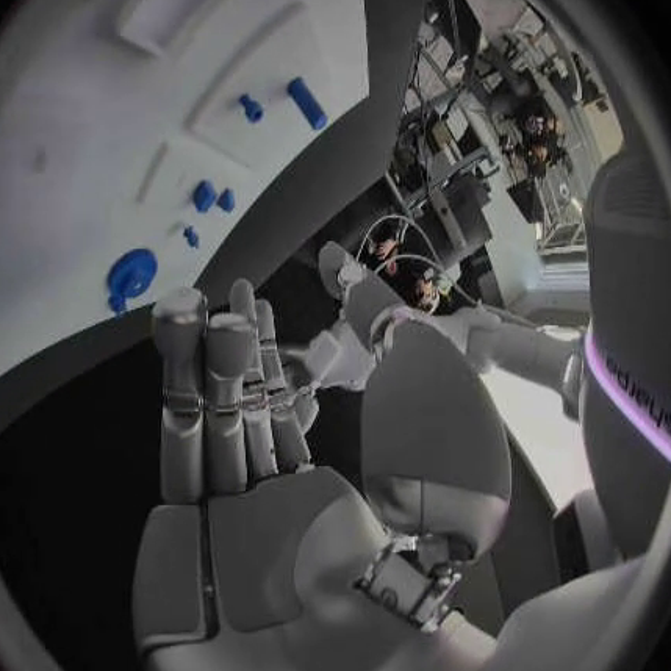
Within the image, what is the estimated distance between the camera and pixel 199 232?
0.230 m

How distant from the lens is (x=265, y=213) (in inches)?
13.23

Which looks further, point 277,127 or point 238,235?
point 238,235

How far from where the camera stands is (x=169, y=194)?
0.464 feet

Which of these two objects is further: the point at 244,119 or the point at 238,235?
the point at 238,235

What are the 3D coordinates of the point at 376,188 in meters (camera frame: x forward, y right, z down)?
(1.229, 0.273, -0.758)

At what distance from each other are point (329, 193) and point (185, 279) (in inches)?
13.66

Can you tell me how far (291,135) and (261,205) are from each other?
0.125 m

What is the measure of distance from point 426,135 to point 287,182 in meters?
1.225

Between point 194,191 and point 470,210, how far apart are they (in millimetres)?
1412

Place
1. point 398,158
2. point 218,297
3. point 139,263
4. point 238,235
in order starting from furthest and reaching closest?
point 398,158 → point 218,297 → point 238,235 → point 139,263

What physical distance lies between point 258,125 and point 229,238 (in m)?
0.197

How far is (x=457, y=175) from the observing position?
106.0cm

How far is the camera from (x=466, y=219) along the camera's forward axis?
1.074 m

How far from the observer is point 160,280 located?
0.234 metres

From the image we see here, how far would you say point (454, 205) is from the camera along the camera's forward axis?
42.47 inches

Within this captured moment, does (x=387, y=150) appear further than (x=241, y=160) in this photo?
Yes

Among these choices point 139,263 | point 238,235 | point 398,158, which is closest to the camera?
point 139,263

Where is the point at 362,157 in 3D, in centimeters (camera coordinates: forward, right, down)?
(38.0, 6.1, -29.7)

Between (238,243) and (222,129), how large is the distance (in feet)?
0.807

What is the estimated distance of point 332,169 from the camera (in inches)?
13.99

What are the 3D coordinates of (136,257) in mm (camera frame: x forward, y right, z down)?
(151, -204, -69)

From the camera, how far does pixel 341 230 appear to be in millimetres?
1336
